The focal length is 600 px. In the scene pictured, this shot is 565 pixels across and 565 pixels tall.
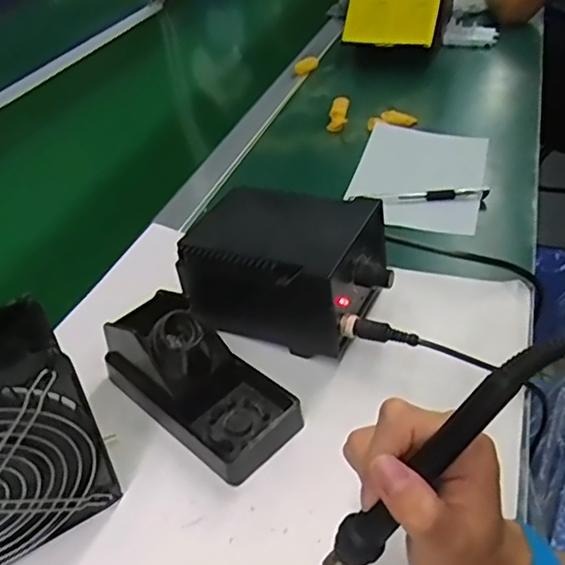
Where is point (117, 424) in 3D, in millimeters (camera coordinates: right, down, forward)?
(-119, 102, 431)

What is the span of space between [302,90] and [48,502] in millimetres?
668

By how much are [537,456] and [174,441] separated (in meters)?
0.382

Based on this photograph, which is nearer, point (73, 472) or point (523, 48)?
point (73, 472)

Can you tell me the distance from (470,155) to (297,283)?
1.190 feet

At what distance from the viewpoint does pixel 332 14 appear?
112.0 cm

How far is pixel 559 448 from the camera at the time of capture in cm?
60.8

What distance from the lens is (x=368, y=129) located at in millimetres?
766

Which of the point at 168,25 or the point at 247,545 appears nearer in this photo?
the point at 247,545

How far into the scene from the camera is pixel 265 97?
2.883 feet

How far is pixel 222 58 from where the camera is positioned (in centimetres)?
184.8

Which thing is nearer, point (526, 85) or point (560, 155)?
point (526, 85)

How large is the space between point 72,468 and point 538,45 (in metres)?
0.920

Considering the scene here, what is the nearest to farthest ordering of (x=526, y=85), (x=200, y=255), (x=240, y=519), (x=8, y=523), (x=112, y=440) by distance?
(x=8, y=523) < (x=240, y=519) < (x=112, y=440) < (x=200, y=255) < (x=526, y=85)

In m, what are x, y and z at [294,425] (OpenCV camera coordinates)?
(0.008, 0.100, 0.416)

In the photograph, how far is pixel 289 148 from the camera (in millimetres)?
778

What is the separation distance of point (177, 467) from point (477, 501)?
213mm

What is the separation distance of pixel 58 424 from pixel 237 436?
135 millimetres

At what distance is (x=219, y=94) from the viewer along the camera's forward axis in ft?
6.295

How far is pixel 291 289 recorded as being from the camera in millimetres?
448

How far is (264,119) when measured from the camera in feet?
2.703

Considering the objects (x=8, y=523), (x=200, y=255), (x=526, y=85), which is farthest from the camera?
(x=526, y=85)

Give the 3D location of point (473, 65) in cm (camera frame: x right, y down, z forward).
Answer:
(28.6, -32.5, 89.8)
